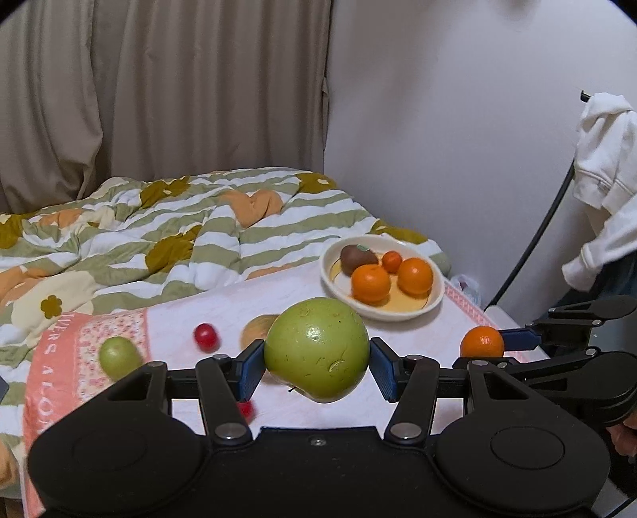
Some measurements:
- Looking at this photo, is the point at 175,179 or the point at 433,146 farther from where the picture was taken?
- the point at 175,179
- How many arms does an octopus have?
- An octopus has eight arms.
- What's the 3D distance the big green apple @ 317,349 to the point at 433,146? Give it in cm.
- approximately 98.4 cm
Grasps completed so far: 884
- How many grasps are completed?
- 884 grasps
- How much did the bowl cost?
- Can't tell from the photo.
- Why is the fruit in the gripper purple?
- It isn't purple; the fruit in the gripper is green.
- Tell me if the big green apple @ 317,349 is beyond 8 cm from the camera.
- yes
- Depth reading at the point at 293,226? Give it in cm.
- approximately 94.3 cm
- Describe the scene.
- A black gripper with blue tips holds a green fruit above a table covered with a pink and white cloth. Other fruits lie on the cloth, and a white bowl holds several more. Behind it are a bed with a striped, floral cover, a grey-brown curtain and a white garment hanging on the right.
